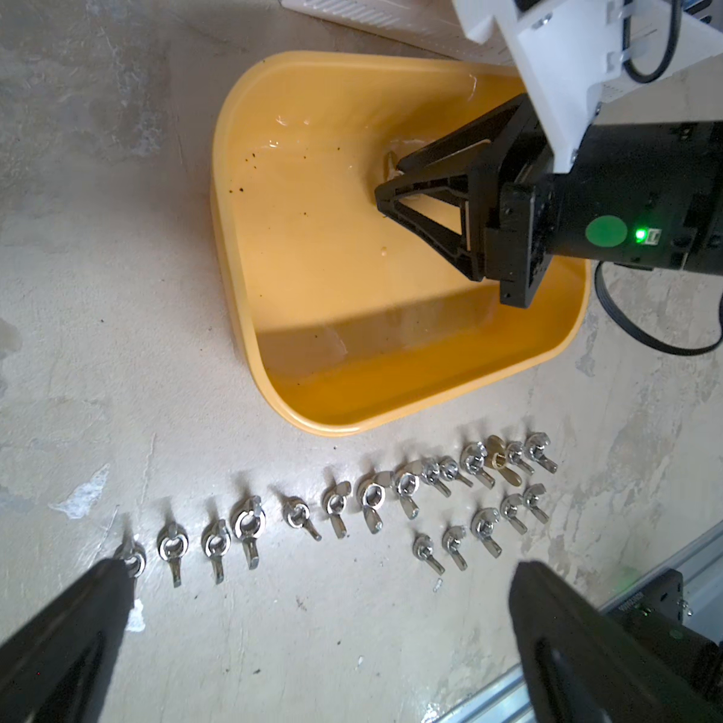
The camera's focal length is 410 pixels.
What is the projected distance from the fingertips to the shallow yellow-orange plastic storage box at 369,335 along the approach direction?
Around 19 centimetres
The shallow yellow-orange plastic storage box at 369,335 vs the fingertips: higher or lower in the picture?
Higher
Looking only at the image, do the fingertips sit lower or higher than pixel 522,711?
Higher
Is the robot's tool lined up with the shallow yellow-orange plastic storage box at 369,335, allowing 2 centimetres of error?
No
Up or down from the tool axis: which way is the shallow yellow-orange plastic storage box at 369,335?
Down
